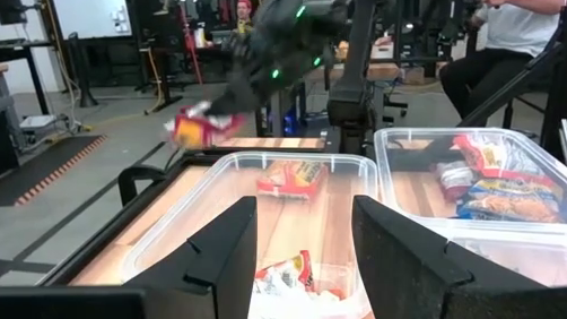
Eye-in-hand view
closer one? the spot at [461, 258] / the spot at [559, 227]
Answer: The spot at [461, 258].
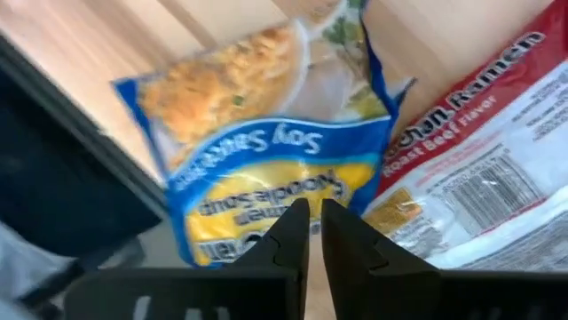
closer one? the spot at [282, 35] / the spot at [199, 39]
Answer: The spot at [282, 35].
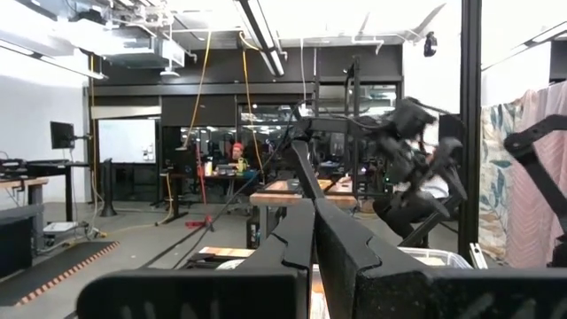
closer one? the spot at [122, 261] / the spot at [173, 86]
Answer: The spot at [122, 261].
